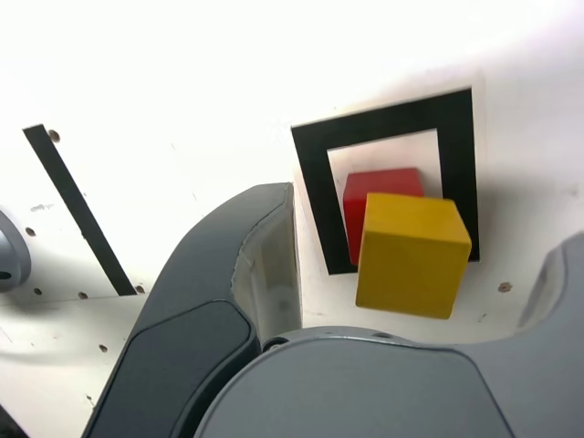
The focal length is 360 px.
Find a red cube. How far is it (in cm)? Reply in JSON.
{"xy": [400, 182], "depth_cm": 19.0}
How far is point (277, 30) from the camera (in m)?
0.187
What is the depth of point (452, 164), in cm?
19.9
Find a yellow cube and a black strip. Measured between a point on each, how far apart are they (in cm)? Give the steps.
Yellow cube: at (416, 241), depth: about 14.1 cm
Black strip: at (37, 136), depth: about 25.1 cm
Gap across the image: about 23.9 cm
Depth gap = 25.1 - 14.1 = 11.0 cm
Distance = sqrt(gap across the image^2 + depth gap^2) = sqrt(23.9^2 + 11.0^2) = 26.3 cm
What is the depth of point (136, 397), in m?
0.059
